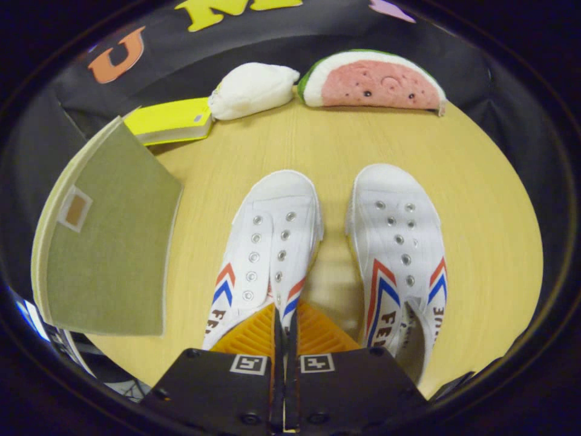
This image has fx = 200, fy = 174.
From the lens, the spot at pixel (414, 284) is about 0.113 meters away.
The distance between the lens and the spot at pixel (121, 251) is 0.148 meters.
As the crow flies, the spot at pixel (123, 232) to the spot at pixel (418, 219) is 0.294 meters.
